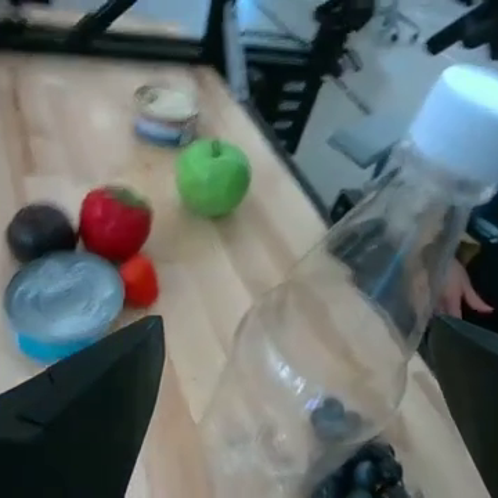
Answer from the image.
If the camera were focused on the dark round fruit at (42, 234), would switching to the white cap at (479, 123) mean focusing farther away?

no

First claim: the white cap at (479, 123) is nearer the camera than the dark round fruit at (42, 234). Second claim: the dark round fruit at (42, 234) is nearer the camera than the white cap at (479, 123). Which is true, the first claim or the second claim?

the first claim

